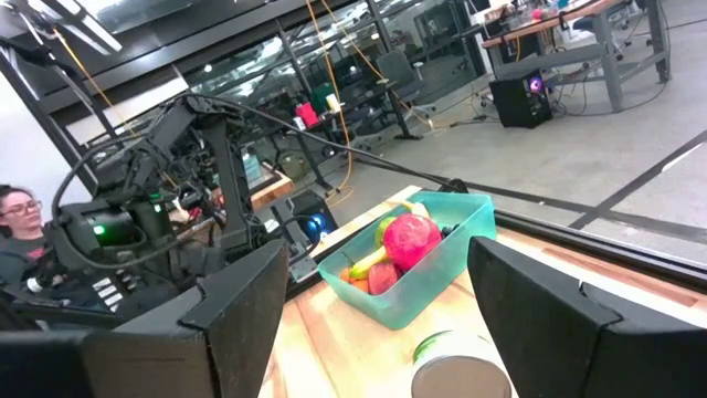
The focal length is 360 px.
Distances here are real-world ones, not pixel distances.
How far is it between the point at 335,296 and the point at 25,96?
1.66 metres

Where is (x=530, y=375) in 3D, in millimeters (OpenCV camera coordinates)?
(39, 39, 77)

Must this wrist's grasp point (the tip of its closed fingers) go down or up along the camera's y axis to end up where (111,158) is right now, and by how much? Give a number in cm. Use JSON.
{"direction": "up", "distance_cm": 6.8}

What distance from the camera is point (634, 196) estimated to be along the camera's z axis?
1.84 metres

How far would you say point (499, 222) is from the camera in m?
0.58

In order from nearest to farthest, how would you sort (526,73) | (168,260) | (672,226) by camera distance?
(168,260) → (672,226) → (526,73)

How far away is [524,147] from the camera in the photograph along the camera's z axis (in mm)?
3010

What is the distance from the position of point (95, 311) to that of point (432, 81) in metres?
4.99

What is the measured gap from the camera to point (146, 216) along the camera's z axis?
1.550 feet

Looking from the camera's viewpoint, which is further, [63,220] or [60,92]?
[60,92]

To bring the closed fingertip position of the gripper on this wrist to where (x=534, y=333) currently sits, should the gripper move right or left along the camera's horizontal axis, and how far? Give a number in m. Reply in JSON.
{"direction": "right", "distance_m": 0.028}

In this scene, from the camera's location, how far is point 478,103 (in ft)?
15.60

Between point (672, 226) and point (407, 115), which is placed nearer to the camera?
point (672, 226)

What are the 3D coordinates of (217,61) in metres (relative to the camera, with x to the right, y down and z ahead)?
(-1.725, -1.725, 4.580)

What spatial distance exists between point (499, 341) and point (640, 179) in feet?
7.95

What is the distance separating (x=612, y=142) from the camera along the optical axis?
243.7cm

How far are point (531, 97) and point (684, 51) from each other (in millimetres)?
1528

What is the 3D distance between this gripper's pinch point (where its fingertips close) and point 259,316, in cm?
4.3

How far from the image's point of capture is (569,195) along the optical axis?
2.11m

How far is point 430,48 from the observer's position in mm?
4874

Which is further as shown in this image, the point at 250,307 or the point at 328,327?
the point at 328,327

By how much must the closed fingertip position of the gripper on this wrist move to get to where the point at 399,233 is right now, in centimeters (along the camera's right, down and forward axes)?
(5.5, 3.3, 39.0)

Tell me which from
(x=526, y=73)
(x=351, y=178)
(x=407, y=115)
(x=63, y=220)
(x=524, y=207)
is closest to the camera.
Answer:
(x=63, y=220)

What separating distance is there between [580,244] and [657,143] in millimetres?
2384

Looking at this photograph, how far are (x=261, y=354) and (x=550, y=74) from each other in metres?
3.91

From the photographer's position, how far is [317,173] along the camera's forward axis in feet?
14.84

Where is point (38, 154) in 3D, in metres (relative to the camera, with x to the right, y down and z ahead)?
(-1.449, -0.193, 1.642)
